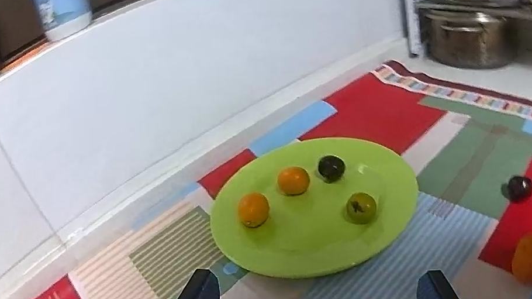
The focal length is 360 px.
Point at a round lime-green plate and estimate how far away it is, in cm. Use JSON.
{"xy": [307, 236], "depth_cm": 34.5}
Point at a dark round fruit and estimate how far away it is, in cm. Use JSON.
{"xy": [330, 167], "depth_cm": 39.6}
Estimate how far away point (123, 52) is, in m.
0.34
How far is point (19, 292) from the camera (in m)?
0.29
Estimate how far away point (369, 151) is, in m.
0.42
